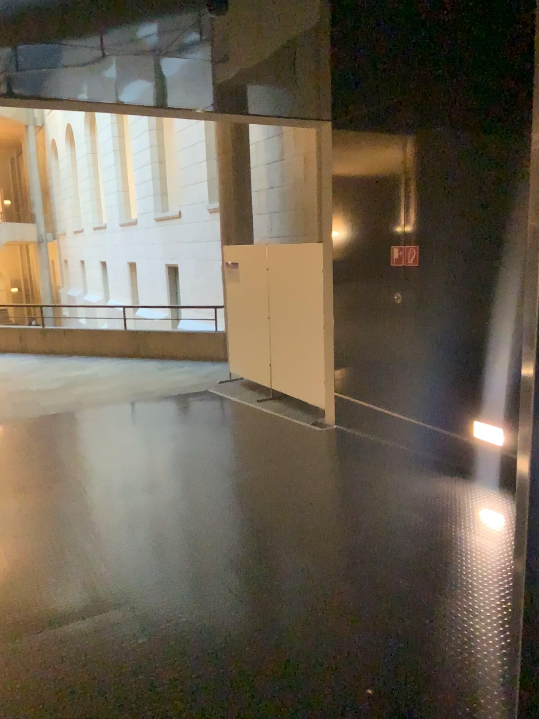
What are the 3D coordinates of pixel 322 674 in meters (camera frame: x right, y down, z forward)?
(0.20, 1.20, 2.22)

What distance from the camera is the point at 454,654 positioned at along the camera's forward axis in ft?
7.57

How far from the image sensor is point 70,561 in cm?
325

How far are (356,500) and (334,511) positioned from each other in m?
0.24

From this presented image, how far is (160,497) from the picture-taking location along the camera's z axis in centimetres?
409

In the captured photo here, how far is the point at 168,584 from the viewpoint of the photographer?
298cm

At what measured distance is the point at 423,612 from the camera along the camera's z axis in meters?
2.58

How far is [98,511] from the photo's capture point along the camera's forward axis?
3.89m

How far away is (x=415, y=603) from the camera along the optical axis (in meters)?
2.65

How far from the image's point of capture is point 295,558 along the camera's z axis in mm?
3123

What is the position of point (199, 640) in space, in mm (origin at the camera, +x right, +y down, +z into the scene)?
(-286, 1197, 2482)

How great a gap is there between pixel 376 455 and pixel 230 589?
2188mm

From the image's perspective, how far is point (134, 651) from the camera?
2436 millimetres

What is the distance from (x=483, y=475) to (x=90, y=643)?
2827 millimetres

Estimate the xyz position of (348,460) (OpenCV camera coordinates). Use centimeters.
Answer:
(62, 85, 466)

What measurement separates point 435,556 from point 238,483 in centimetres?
163
